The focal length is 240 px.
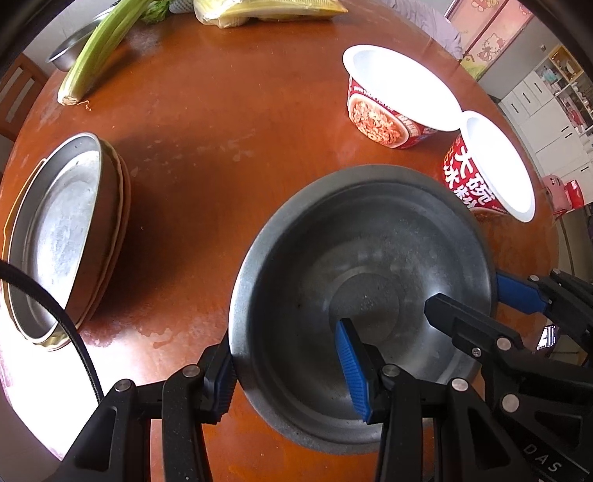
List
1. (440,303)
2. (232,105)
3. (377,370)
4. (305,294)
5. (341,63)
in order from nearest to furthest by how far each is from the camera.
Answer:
(377,370) < (440,303) < (305,294) < (232,105) < (341,63)

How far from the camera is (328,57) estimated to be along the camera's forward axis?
0.216 metres

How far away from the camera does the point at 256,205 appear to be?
0.499ft

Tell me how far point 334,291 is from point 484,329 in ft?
0.267

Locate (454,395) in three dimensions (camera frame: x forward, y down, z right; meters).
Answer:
(0.054, 0.049, 0.053)

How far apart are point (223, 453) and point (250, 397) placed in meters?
0.078

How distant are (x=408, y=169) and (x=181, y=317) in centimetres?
14.6

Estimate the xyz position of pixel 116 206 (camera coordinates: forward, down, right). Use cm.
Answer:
(10.1, -2.1, -9.5)

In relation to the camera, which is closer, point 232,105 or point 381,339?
point 381,339

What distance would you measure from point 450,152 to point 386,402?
7.70 inches

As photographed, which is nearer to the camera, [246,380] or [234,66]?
[246,380]

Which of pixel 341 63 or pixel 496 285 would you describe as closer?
pixel 496 285

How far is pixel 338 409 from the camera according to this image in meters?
0.101

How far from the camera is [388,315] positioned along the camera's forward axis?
133mm

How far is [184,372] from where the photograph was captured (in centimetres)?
6.9

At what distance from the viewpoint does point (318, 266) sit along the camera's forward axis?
123 mm

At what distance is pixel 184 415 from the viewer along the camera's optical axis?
0.162ft

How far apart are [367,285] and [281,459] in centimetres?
12.8

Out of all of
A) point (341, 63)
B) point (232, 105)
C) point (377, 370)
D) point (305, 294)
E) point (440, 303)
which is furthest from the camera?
point (341, 63)

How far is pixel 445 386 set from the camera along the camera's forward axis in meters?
0.062

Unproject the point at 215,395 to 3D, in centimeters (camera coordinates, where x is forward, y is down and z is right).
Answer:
(6.4, 5.0, -2.7)

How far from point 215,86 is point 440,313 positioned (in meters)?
0.245

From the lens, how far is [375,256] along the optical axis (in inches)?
5.17
